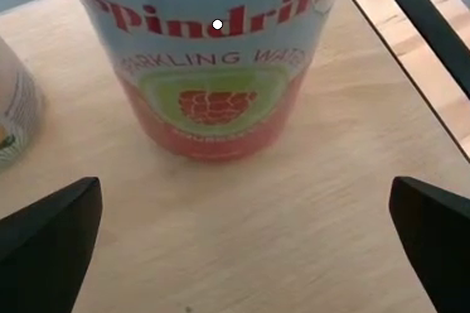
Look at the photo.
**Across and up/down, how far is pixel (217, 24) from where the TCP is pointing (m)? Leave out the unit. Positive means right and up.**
-0.010, 0.047

